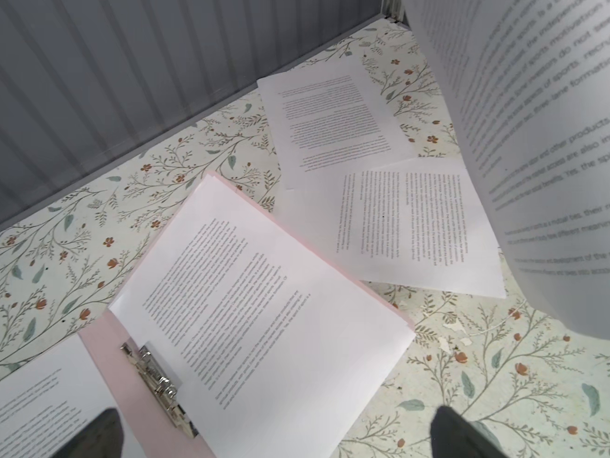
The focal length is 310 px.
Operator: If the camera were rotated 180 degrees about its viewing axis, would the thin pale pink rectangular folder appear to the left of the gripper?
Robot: no
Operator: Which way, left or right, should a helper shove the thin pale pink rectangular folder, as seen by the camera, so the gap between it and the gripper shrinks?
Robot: right
